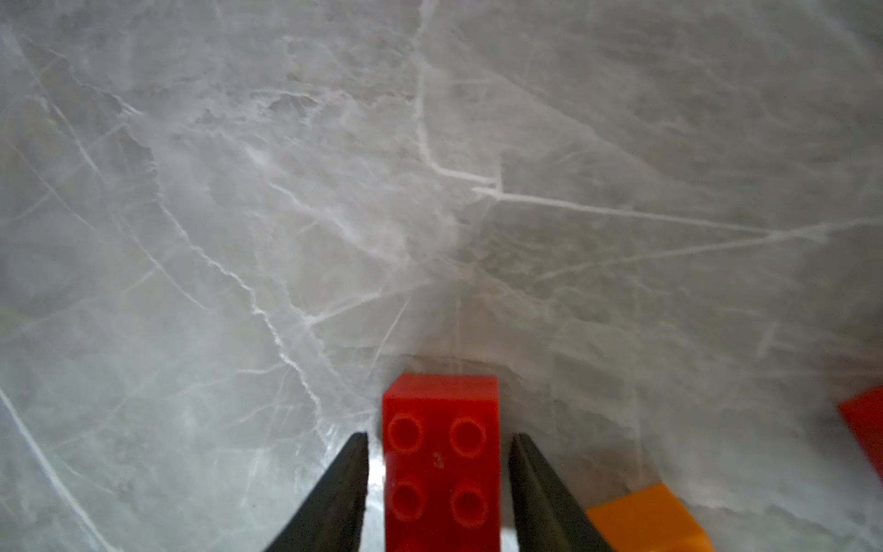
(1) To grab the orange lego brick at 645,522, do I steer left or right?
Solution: right
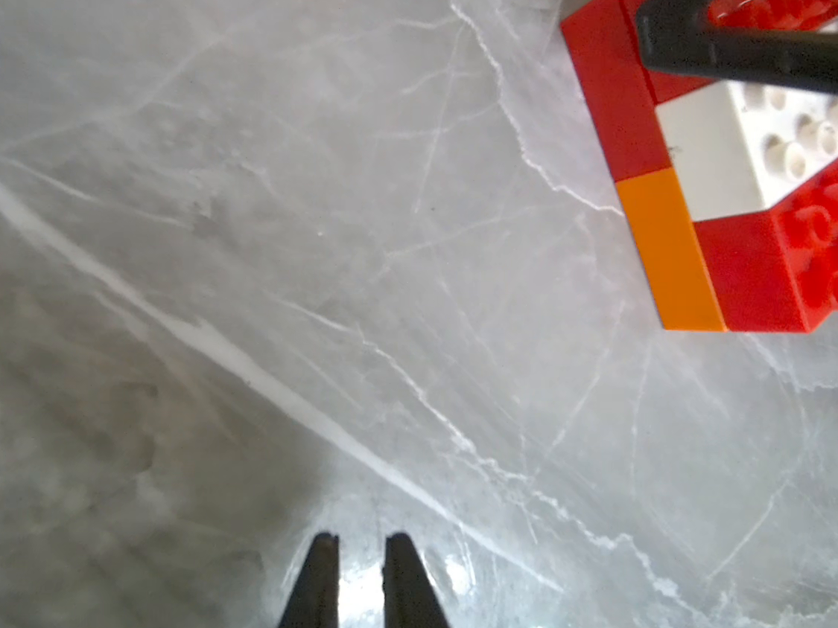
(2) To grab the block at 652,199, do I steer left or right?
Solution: right
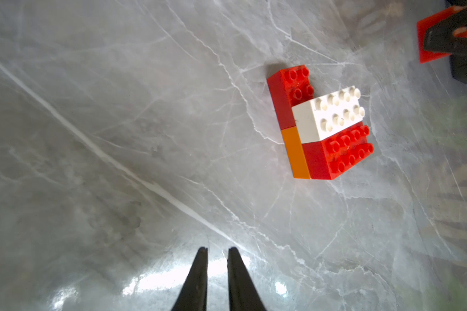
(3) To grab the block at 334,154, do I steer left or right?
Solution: right
